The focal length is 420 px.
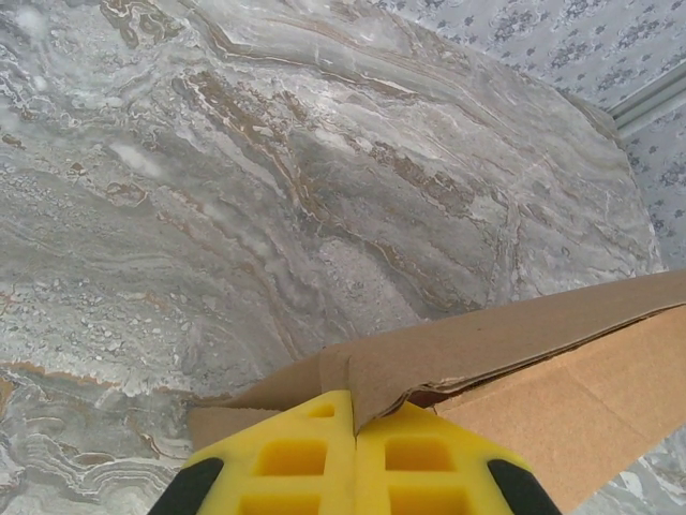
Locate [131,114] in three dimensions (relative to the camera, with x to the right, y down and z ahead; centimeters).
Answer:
(-14.5, -9.6, 27.8)

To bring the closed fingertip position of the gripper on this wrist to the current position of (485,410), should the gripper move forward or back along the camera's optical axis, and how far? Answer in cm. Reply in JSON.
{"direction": "forward", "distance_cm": 2.4}

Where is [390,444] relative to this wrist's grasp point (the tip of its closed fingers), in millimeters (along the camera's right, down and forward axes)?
(6, -4, -24)

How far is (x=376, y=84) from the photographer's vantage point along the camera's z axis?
0.413m

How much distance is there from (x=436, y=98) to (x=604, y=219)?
11.08 inches

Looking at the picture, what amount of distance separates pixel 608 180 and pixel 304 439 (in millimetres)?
652

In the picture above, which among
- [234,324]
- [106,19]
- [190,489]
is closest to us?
[190,489]

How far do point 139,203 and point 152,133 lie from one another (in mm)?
53

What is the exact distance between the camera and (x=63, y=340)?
0.218 m

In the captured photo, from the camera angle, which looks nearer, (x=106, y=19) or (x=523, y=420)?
(x=523, y=420)

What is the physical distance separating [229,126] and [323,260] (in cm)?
12.2

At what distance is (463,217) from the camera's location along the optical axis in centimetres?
40.7

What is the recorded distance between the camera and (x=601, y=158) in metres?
0.602

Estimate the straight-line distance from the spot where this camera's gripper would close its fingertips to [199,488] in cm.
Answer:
4.3

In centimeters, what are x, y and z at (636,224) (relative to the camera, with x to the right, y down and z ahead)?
(40.2, -4.7, 58.1)

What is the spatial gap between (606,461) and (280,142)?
285 millimetres

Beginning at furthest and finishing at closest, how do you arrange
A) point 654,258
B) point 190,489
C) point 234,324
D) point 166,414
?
1. point 654,258
2. point 234,324
3. point 166,414
4. point 190,489

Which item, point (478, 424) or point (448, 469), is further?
point (478, 424)

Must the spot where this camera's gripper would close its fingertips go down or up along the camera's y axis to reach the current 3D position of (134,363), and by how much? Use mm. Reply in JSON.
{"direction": "down", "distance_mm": 23}

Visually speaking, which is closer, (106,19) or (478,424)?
(478,424)

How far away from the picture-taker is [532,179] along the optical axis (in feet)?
1.607

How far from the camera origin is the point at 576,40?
56.1 cm

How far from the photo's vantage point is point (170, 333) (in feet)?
0.802

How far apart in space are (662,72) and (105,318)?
2.630 feet

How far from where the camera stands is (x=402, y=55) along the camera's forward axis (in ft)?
1.482

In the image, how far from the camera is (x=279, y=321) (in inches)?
11.00

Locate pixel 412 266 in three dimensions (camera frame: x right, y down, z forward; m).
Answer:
(0.053, 0.007, 0.353)
